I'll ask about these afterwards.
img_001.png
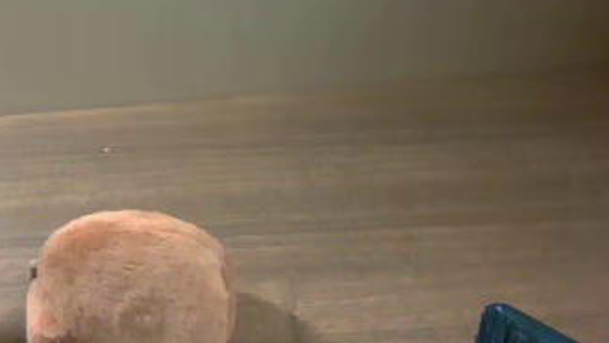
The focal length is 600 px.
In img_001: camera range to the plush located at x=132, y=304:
0.275 metres
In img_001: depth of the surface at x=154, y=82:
0.606 metres
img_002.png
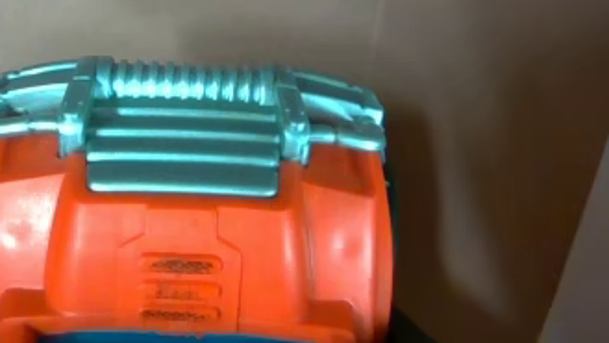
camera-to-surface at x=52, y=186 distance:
0.070 metres
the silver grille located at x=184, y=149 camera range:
0.074 metres
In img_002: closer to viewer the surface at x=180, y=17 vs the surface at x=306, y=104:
the surface at x=306, y=104
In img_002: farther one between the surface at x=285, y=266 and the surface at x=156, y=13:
the surface at x=156, y=13
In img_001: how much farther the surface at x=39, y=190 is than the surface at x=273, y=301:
0.096 metres
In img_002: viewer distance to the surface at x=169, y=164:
0.073 metres
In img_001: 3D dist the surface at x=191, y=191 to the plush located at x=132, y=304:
0.200 metres
